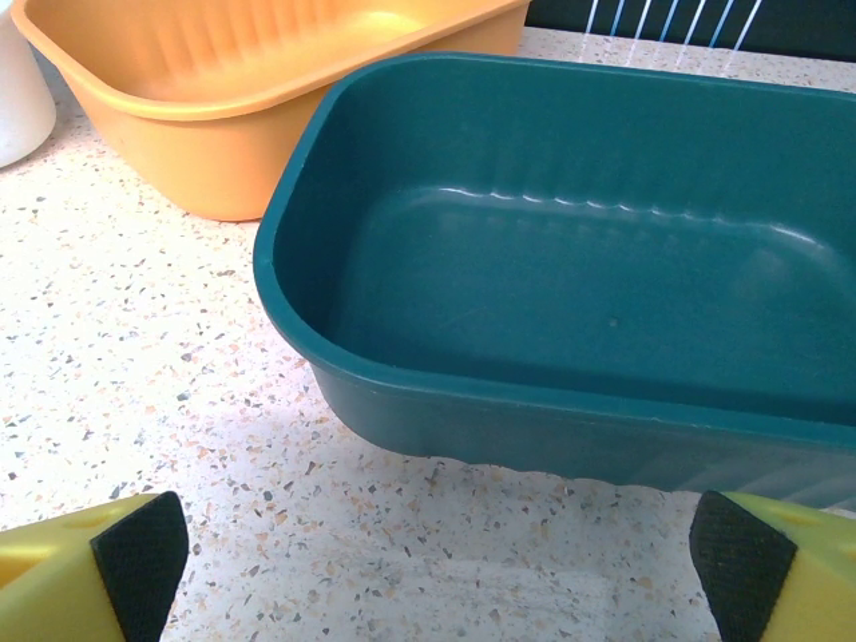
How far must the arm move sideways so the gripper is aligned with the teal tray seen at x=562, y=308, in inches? Right: 2.1 in
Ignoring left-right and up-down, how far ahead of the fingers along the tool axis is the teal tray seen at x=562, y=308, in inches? 5.0 in
